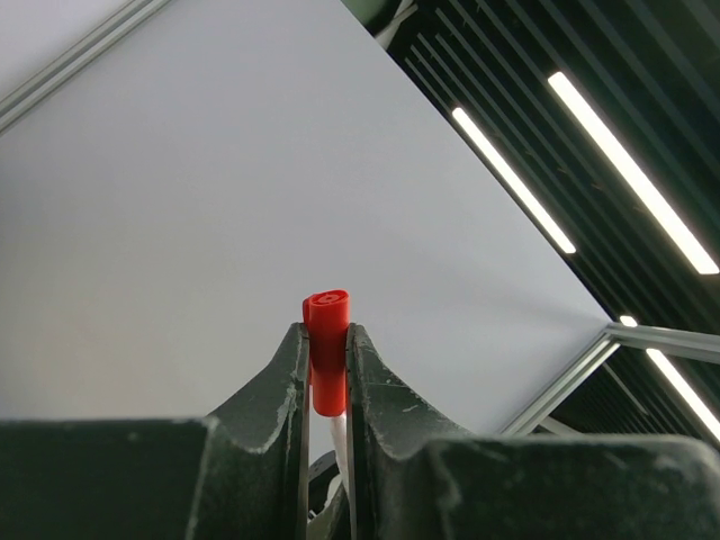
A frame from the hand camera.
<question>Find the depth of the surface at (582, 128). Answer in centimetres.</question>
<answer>241.5 centimetres</answer>
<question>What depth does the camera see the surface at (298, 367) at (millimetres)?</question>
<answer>104 millimetres</answer>
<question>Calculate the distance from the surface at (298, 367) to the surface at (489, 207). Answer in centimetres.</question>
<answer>87.8 centimetres</answer>
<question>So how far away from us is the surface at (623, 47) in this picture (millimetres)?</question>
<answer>1913 millimetres</answer>
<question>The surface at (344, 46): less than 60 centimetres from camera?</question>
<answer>no</answer>
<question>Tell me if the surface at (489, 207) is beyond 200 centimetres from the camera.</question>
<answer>no</answer>
